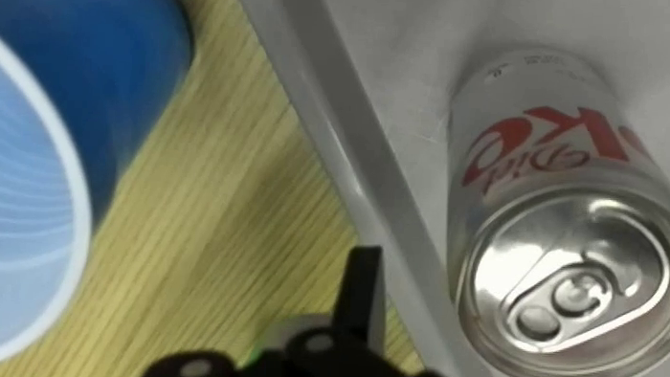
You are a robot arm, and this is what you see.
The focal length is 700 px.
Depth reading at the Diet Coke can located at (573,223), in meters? 0.137 metres
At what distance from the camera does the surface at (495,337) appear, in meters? 0.151 metres
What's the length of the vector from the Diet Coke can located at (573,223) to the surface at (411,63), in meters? 0.114 metres
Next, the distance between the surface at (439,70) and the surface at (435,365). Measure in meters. 0.115 metres
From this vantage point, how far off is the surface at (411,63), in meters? 0.237 metres
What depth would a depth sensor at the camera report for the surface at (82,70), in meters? 0.153 metres
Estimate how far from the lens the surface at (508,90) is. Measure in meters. 0.189 metres
